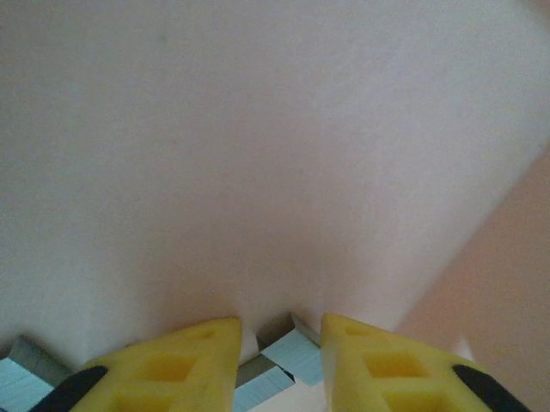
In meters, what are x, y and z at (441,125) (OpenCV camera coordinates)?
(0.037, -0.018, 0.076)

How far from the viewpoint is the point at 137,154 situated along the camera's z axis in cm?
6.3

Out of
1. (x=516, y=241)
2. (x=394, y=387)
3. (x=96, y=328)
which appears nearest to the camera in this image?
(x=394, y=387)

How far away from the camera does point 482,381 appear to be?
0.192 ft

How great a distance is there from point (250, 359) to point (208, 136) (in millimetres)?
70

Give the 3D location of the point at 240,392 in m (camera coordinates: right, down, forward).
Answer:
(-0.011, 0.056, 0.099)

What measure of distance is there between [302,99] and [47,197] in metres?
0.052

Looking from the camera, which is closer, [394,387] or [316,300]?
[394,387]

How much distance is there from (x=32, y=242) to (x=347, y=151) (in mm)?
67

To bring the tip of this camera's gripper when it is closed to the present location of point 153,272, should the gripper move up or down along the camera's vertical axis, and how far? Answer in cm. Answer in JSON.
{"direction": "up", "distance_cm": 1.9}

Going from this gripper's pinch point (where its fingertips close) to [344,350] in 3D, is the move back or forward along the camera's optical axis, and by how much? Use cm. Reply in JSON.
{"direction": "back", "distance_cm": 2.4}

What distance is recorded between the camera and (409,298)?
10.5cm

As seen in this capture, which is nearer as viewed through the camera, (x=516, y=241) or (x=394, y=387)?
(x=394, y=387)

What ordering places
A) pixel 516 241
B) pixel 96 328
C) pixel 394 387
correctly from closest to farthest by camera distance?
pixel 394 387 → pixel 96 328 → pixel 516 241

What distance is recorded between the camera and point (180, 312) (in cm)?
8.5

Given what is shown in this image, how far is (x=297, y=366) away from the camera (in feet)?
0.325

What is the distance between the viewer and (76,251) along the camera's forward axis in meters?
0.070

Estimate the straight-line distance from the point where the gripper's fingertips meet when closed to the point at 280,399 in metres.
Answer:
0.041

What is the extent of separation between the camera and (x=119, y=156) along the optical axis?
0.204 feet

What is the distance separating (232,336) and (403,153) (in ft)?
0.194

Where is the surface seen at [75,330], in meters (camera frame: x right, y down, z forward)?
(-0.049, 0.031, 0.080)

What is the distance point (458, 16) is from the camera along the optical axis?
0.064 metres

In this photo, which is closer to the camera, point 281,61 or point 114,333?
point 281,61

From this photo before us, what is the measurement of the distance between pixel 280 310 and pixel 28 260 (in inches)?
2.38

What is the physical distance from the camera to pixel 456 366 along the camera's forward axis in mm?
63

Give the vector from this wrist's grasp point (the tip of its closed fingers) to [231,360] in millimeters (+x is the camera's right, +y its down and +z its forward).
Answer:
(-12, 4, -11)
